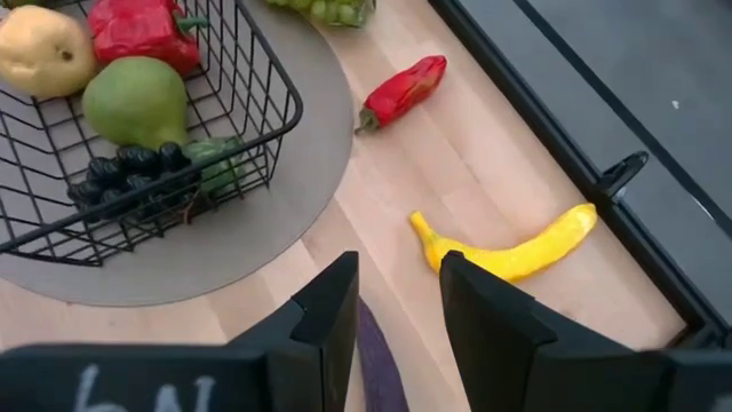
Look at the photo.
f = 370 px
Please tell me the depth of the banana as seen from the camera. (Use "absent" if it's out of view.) Approximately 34.5 cm.
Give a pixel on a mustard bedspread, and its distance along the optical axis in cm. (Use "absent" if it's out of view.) absent
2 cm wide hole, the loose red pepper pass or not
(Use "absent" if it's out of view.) No.
